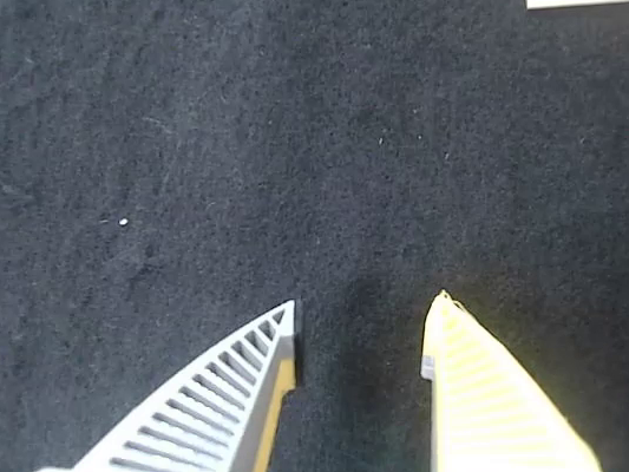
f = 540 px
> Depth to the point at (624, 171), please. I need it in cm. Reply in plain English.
I'd estimate 12.9 centimetres.
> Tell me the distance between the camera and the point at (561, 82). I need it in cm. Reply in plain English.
Looks like 13.5 centimetres.
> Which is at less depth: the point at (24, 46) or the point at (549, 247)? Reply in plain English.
It looks like the point at (549, 247) is nearer.
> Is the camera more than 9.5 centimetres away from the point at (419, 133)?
Yes.
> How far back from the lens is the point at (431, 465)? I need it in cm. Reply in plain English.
The point at (431, 465) sits about 13.2 centimetres away.
